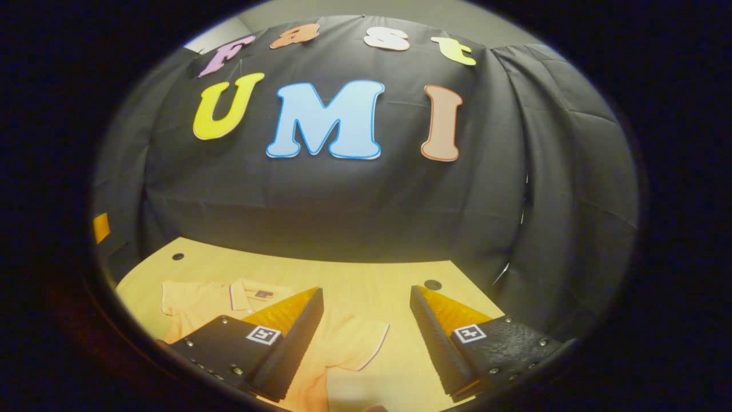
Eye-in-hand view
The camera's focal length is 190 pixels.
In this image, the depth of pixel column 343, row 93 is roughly 455 mm.
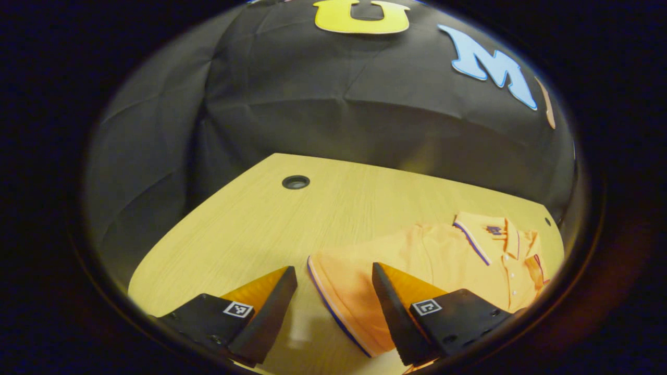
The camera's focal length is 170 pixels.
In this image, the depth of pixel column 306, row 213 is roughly 243 mm.
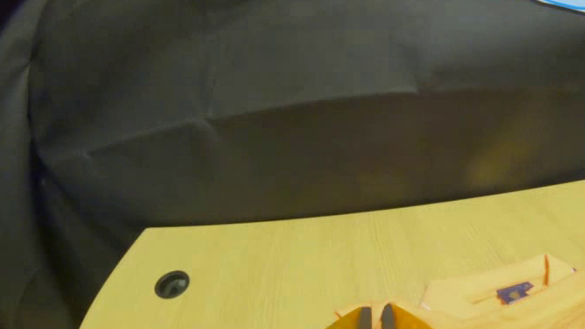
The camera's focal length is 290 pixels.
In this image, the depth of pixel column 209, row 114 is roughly 404 mm.
